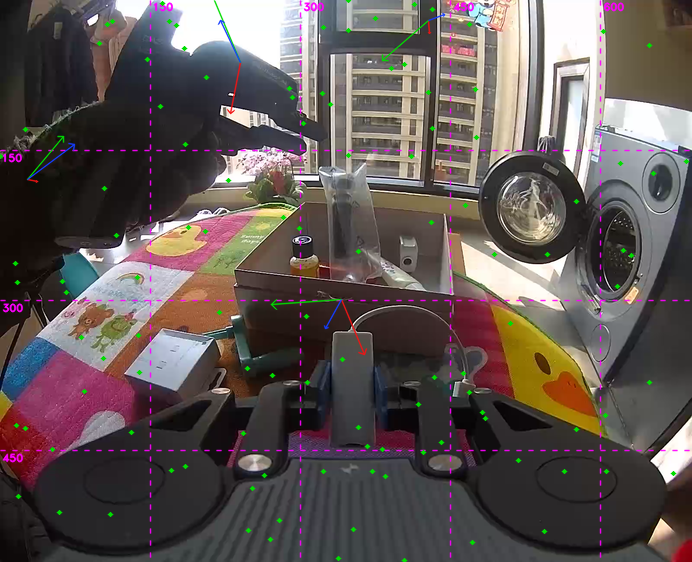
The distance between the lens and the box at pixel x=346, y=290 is 10.1 inches.
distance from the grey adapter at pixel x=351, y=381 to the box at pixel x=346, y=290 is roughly 5.4 inches
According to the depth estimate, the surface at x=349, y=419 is 4.5 inches from the camera.
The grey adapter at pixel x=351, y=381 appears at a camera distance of 4.8 inches.
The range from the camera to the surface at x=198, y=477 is 1.8 inches.
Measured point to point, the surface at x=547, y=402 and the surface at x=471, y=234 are 70.6 inches apart.
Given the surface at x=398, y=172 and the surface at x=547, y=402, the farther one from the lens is the surface at x=398, y=172.
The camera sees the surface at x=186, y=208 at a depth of 88.2 inches.
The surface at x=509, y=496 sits 1.6 inches from the camera.
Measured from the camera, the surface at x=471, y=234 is 73.8 inches away.
